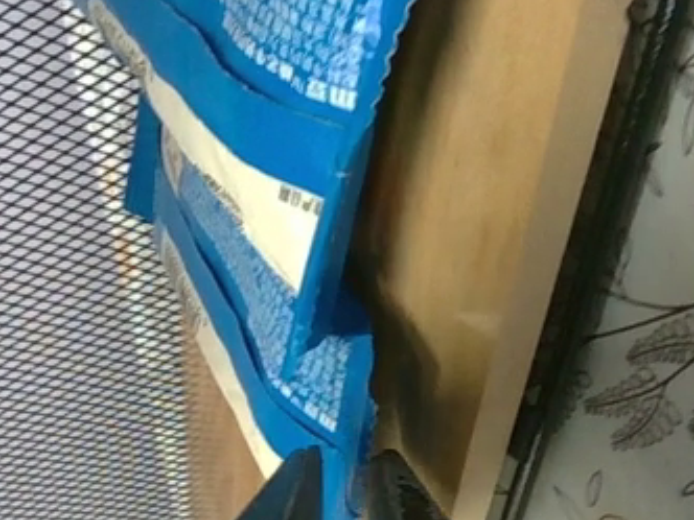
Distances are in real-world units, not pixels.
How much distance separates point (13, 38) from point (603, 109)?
0.467 meters

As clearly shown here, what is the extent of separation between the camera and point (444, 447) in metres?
0.141

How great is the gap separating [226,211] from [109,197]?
1.207 feet

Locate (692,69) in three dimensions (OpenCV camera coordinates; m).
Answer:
(0.039, -0.021, 0.105)

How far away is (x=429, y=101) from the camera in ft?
0.413

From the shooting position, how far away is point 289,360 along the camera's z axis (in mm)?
149

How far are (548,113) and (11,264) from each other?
0.442 m

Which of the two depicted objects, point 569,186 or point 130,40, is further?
point 130,40

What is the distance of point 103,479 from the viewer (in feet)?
1.629

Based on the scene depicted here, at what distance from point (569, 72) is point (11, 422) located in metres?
0.449

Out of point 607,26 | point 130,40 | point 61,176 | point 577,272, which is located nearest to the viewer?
point 607,26

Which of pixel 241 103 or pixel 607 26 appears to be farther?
pixel 241 103

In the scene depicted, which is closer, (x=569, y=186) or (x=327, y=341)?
(x=569, y=186)

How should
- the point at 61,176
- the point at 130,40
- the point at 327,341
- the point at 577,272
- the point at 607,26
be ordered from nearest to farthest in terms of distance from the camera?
the point at 607,26
the point at 577,272
the point at 327,341
the point at 130,40
the point at 61,176

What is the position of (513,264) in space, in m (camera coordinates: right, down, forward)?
(0.021, 0.001, 0.117)

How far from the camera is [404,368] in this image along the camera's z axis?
0.147m

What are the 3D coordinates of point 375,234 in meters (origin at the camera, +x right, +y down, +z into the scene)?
(0.004, -0.004, 0.147)

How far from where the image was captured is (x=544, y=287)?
0.392ft

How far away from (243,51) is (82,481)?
41.0 cm

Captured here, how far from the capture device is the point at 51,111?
509 millimetres

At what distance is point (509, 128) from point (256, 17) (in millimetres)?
43

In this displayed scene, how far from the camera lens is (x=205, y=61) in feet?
0.469

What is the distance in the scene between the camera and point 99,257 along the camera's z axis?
0.509 m
